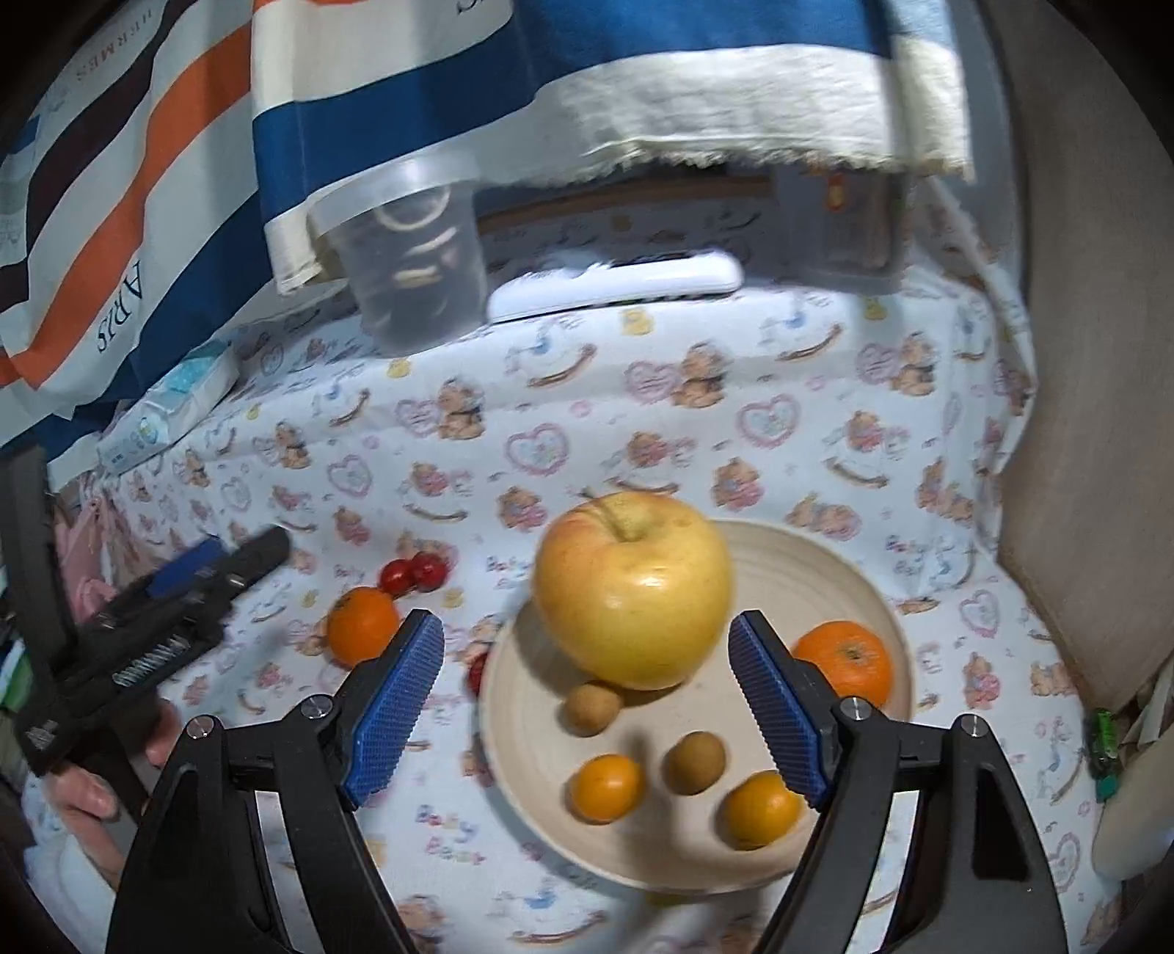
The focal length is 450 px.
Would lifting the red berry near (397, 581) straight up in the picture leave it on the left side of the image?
yes
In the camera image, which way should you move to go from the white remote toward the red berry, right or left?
left
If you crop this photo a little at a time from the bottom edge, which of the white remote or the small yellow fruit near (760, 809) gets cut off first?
the small yellow fruit
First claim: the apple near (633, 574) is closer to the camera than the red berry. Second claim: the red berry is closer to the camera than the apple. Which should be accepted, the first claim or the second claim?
the first claim
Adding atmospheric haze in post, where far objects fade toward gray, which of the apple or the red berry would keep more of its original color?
the apple
